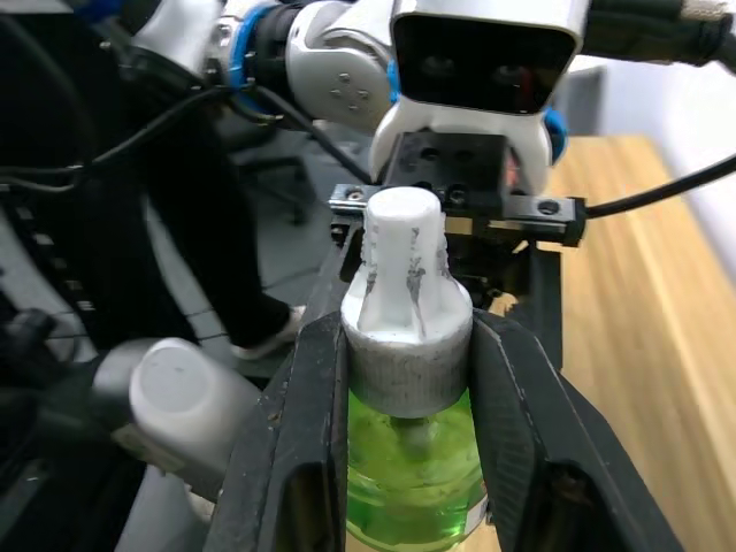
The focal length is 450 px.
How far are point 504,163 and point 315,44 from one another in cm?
15.2

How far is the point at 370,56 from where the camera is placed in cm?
22.4

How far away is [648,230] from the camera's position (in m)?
0.429

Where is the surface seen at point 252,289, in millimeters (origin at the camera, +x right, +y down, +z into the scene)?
(-245, 33, 949)

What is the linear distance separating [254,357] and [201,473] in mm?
674

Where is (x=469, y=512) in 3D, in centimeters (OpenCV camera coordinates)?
(2.4, 5.7, 10.8)

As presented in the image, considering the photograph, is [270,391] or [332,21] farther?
[332,21]

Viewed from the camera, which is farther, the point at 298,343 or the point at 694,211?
the point at 694,211

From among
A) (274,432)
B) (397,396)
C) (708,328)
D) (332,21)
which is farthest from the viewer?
(708,328)

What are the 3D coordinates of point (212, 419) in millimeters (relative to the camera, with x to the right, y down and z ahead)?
(-133, 123, 381)

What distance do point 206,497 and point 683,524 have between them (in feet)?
1.207

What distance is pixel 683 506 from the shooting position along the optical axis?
0.821 ft

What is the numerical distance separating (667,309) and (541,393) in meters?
0.357

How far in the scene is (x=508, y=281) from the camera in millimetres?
145

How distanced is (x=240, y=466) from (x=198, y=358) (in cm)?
35.2

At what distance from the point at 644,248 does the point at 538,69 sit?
14.24 inches

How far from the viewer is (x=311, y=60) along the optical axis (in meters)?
0.238

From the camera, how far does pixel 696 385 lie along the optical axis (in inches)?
11.89

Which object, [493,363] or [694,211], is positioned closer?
[493,363]

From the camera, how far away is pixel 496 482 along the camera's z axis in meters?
0.076

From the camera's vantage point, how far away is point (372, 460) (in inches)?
3.91

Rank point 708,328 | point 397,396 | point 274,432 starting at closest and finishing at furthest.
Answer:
1. point 274,432
2. point 397,396
3. point 708,328

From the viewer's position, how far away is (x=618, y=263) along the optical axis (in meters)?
0.402
